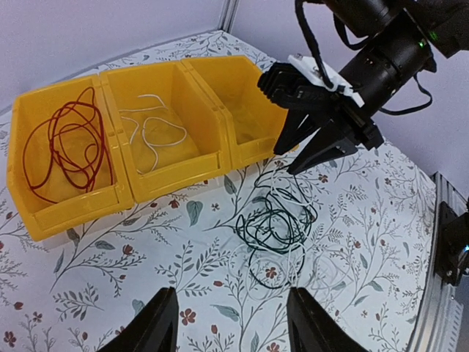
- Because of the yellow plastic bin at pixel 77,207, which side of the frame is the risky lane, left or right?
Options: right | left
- left
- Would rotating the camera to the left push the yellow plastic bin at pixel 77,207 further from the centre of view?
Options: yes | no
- no
